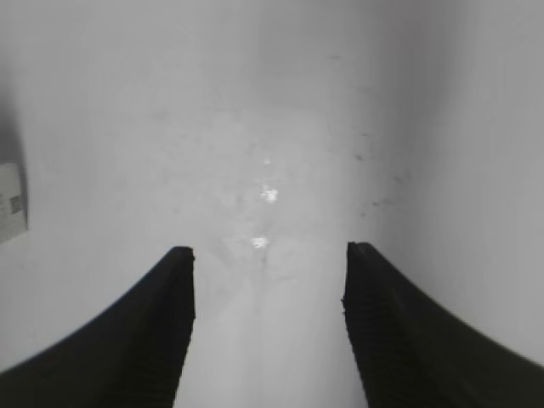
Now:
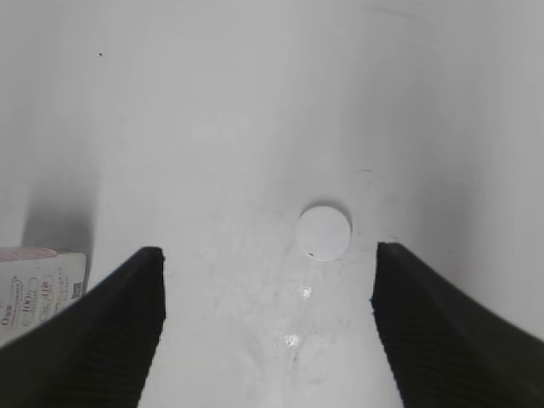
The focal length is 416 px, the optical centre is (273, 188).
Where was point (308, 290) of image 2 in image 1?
[273, 193]
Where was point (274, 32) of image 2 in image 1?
out of view
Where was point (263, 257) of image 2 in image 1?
[222, 161]
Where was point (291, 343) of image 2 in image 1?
[259, 245]
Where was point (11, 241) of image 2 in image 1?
out of view
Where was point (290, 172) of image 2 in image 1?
[247, 60]
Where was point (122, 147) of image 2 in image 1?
[32, 31]
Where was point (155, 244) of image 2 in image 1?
[96, 150]
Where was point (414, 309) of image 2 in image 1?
on the gripper
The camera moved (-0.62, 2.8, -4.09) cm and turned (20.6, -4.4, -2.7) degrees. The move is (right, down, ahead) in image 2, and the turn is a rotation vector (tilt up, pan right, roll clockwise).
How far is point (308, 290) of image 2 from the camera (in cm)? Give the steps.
In image 1: (273, 193)
Lens distortion: small
Corrected for the turn = (273, 193) rotated by (-20.6, 4.4, 2.7) degrees = (303, 351)
Shift in y = 351 - 290 = 61 px
Pixels from centre = 351 - 188 = 163 px
Depth = (focal length * move down - pixels from centre * move ahead) / shift = (416 * 2.8 - 163 * (-4.09)) / 61 = (1164.8 - (-666.67)) / 61 = 1831.47 / 61 = 30.0 cm
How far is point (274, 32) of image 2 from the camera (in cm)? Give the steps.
In image 1: out of view, so can't triangulate
Estimated depth: about 31.0 cm
